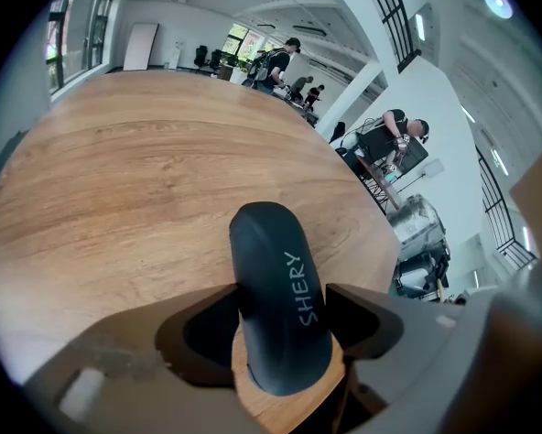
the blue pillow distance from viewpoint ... Not found.
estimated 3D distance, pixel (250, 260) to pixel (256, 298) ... 3.0cm.
